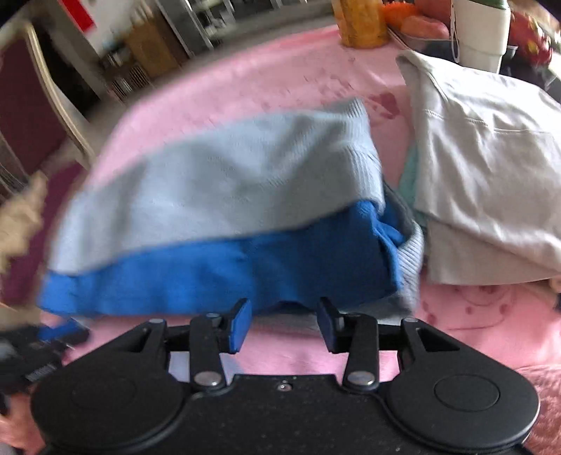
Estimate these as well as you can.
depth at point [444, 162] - 6.7 in
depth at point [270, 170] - 8.5 in
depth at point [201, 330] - 3.2 in
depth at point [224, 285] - 7.9 in
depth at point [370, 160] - 7.2 in
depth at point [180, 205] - 8.9 in
